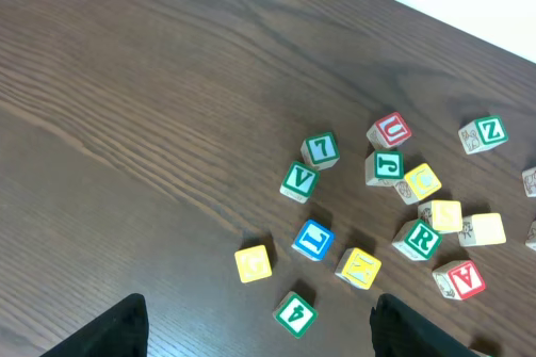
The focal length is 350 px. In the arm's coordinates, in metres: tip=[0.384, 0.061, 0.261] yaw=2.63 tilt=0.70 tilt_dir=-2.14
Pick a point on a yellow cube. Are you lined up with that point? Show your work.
Yellow cube: pixel (253, 265)
Where the gripper would land if lowered vertically: (244, 287)
Error right in the image ≈ 0.008 m
Error up in the image ≈ 0.021 m
Image right, in the arm's axes = (cos(yaw), sin(yaw)) = (cos(2.63), sin(2.63)) = (-0.872, 0.490)
Image up, in the arm's axes = (-sin(yaw), cos(yaw)) = (-0.490, -0.872)
Move = error right × image right + error up × image up = 0.008 × (-0.872, 0.490) + 0.021 × (-0.490, -0.872) = (-0.017, -0.014) m
Target = tip + move = (0.384, 0.061) + (-0.017, -0.014) = (0.367, 0.047) m
Length of the move = √((-0.017)² + (-0.014)²) = 0.022 m
Lined up (within 0.02 m)? 0.022 ≥ 0.02, so no
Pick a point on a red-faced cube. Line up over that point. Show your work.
Red-faced cube: pixel (388, 133)
Where the gripper would land if lowered vertically: (244, 287)
Error right in the image ≈ 0.148 m
Error up in the image ≈ 0.157 m
Image right, in the arm's axes = (cos(yaw), sin(yaw)) = (cos(2.63), sin(2.63)) = (-0.872, 0.490)
Image up, in the arm's axes = (-sin(yaw), cos(yaw)) = (-0.490, -0.872)
Move = error right × image right + error up × image up = 0.148 × (-0.872, 0.490) + 0.157 × (-0.490, -0.872) = (-0.206, -0.064) m
Target = tip + move = (0.384, 0.061) + (-0.206, -0.064) = (0.178, -0.003) m
Length of the move = √((-0.206)² + (-0.064)²) = 0.216 m
Lined up to begin with (within 0.02 m)? 0.216 ≥ 0.02, so no
